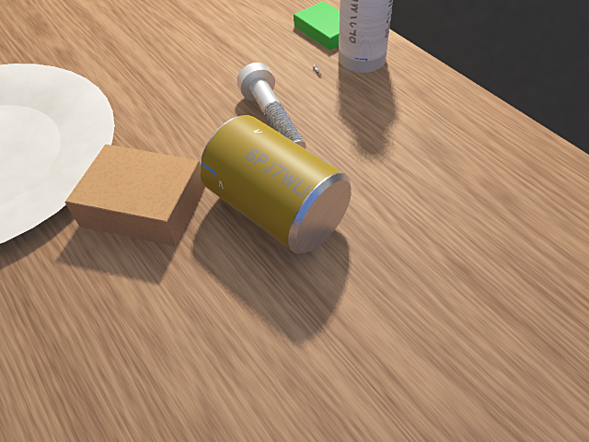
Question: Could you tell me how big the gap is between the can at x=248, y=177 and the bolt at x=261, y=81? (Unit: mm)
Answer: 12

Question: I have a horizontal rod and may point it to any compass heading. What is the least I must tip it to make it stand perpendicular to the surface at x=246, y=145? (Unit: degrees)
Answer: 77

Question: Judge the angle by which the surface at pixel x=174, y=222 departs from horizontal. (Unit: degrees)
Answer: 90

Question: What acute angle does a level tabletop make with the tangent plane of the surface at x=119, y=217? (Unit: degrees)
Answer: 89

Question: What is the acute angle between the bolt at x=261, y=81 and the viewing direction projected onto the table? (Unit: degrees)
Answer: 20

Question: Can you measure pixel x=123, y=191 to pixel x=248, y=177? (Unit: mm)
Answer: 112

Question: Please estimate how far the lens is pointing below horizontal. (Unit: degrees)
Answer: 52

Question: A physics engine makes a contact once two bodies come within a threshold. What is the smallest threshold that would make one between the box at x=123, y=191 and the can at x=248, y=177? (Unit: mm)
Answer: 9

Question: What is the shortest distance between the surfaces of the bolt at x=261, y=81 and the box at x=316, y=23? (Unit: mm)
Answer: 94

